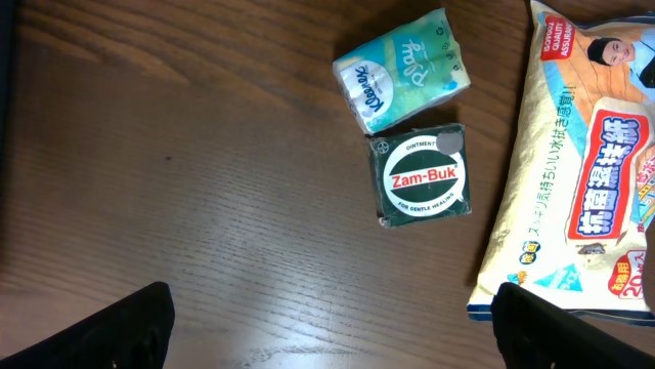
The teal tissue pack is on the left or the right of the end effector?
Easy: right.
In the direction the gripper is pointing, how far off is the teal tissue pack?
Looks like 14.2 centimeters.
How far up or down in the gripper frame must the TCP shift to be aligned with the teal tissue pack?
Offset is 4.4 centimeters up.
